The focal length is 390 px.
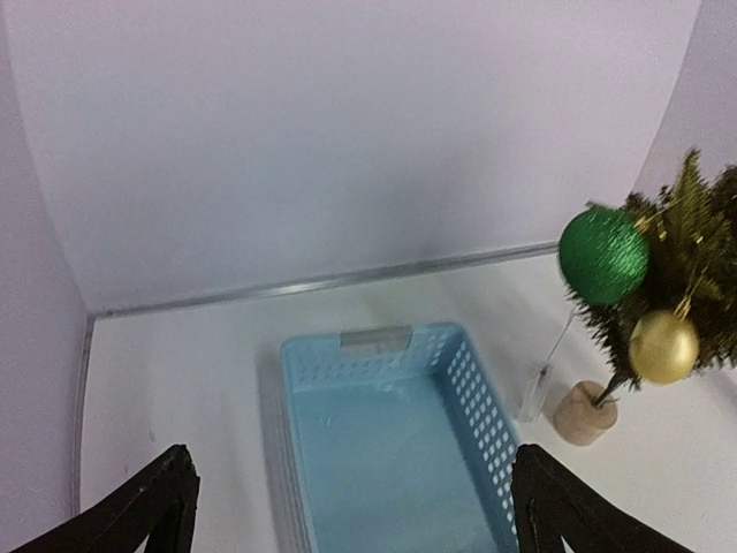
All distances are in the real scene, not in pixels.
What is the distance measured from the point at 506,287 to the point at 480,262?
0.262 feet

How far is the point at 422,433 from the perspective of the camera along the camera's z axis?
0.42m

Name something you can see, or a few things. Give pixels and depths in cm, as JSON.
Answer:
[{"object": "green ball", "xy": [605, 255], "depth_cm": 24.9}]

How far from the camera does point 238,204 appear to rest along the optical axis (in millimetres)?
493

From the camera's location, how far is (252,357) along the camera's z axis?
0.47 metres

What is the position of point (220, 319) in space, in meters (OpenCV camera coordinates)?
(-0.189, 0.068, 0.517)

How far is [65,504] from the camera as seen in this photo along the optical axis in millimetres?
273

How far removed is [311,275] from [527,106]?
44.3cm

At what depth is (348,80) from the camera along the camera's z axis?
437mm

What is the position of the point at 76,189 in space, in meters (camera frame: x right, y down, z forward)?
(-0.344, -0.099, 0.388)

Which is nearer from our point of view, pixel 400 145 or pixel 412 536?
pixel 412 536

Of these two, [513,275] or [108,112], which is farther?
[513,275]

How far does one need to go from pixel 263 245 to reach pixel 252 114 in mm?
193

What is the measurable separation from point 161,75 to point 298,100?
0.538ft

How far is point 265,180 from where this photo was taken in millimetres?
486

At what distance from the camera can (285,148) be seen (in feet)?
1.53

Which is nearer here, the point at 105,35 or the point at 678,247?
the point at 678,247

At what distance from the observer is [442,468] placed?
15.15 inches
